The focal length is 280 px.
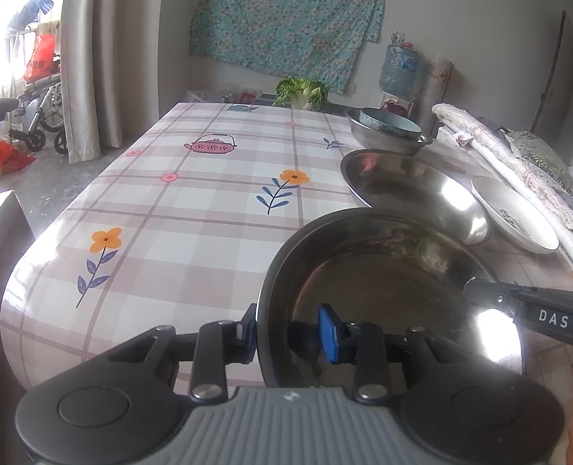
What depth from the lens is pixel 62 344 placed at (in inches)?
5.14

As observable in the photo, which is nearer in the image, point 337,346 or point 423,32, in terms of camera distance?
point 337,346

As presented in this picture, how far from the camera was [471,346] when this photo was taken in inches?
5.99

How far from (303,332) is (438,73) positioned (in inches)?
89.06

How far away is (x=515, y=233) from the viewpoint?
26.9cm

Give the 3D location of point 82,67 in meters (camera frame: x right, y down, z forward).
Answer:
(-1.023, -0.843, 0.931)

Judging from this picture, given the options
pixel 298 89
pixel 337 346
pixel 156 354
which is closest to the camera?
pixel 156 354

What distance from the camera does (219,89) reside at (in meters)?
1.924

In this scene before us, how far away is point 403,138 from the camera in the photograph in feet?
1.308

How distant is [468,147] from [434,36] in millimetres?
1589

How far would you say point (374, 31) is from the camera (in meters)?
1.615

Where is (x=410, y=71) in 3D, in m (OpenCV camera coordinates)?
(0.878, -1.160, 1.615)

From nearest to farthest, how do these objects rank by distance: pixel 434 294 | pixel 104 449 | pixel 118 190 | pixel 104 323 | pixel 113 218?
pixel 104 449 → pixel 104 323 → pixel 434 294 → pixel 113 218 → pixel 118 190

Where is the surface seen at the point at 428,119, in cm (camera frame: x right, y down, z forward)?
(111.0, -90.1, 187.4)

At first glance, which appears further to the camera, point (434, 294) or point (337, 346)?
point (434, 294)

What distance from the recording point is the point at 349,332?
0.103 meters

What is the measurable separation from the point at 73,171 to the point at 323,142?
1421mm

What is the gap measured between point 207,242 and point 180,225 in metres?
0.035

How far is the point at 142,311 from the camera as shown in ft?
0.541

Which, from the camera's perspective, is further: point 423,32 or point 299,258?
point 423,32

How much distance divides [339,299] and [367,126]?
340 mm

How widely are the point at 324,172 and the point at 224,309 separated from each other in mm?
236

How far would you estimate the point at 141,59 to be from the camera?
1.250m
